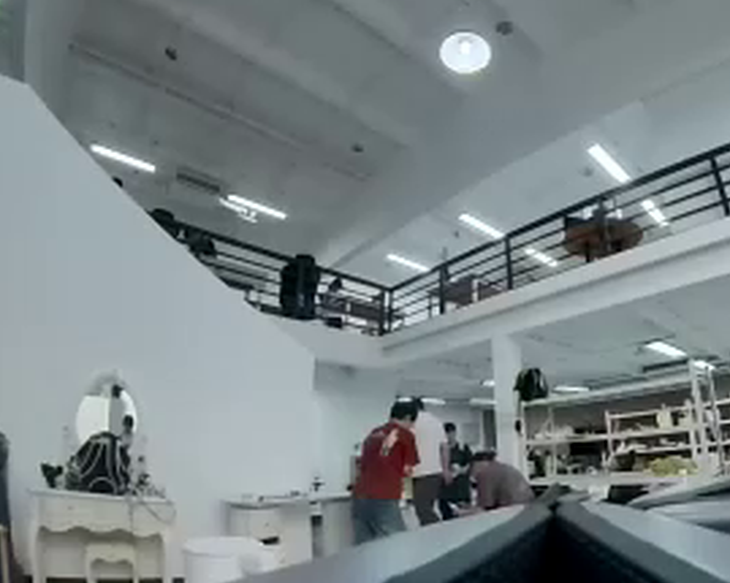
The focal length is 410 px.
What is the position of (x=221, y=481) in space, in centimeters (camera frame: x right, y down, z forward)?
(-122.5, 145.9, 331.8)

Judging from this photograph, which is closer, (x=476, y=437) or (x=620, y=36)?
(x=620, y=36)

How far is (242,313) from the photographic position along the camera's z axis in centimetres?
384.1

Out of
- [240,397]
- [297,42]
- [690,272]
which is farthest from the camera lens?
[297,42]

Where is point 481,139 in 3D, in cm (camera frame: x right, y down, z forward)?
(146.7, -211.3, 535.9)

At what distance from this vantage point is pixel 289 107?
615.1 centimetres

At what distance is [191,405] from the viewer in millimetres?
3424

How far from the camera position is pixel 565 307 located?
11.940 ft

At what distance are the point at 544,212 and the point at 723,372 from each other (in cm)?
448.9

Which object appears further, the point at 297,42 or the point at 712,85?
the point at 297,42

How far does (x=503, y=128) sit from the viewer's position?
16.603 ft

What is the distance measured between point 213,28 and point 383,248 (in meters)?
4.957

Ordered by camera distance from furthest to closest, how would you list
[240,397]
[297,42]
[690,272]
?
[297,42]
[240,397]
[690,272]

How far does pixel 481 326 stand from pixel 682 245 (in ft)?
7.852

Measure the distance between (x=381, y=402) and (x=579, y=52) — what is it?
5.907m

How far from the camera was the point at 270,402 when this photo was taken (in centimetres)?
373.8

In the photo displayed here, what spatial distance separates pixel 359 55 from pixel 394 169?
204.3 cm

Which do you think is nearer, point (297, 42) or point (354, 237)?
point (297, 42)

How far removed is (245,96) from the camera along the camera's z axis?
606.9cm

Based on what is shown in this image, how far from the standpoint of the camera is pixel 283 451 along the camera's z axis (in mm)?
3653

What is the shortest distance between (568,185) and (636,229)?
8.593 ft

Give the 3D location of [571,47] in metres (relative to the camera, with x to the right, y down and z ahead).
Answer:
(2.261, -3.127, 4.245)

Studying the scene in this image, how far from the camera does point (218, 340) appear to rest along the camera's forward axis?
368.6cm
